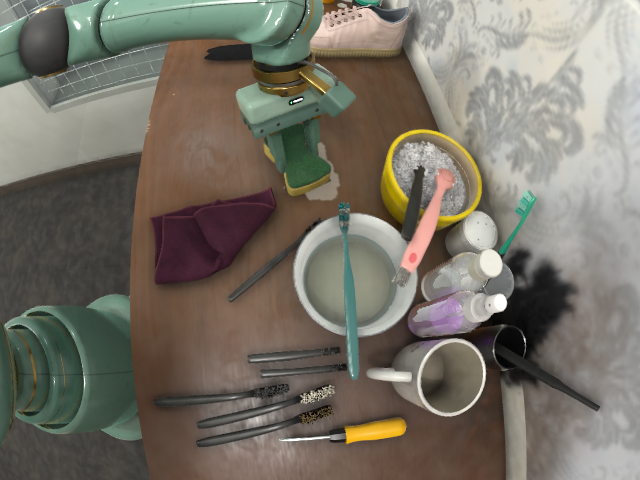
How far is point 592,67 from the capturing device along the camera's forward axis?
0.181m

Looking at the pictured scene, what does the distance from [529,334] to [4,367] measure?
29.36 inches

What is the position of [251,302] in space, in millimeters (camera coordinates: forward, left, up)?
(382, 86, -78)

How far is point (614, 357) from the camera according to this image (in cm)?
18.8

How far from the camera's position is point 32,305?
0.989m

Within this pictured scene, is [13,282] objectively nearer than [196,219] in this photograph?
No

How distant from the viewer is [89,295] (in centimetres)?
104.5

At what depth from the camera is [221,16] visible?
9.02 inches

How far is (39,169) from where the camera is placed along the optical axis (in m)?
1.075

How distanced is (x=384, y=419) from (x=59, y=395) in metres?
0.623

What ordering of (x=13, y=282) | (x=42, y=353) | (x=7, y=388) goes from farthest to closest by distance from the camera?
1. (x=13, y=282)
2. (x=42, y=353)
3. (x=7, y=388)

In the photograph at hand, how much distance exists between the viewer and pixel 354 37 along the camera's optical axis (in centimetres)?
49.9

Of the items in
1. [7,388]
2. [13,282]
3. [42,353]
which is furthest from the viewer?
[13,282]

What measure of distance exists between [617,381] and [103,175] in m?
1.722

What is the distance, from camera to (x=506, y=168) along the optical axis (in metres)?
0.346

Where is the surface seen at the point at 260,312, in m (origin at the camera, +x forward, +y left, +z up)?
(0.379, 0.074, -0.090)

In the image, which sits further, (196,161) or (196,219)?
(196,161)

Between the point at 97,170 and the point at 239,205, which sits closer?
the point at 239,205

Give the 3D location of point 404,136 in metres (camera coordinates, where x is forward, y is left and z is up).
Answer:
(0.400, -0.114, 0.140)

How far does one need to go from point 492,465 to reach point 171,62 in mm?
895

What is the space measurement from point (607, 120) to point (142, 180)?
0.580m

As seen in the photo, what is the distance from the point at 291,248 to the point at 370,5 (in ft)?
1.554

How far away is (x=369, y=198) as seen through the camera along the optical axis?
17.44 inches
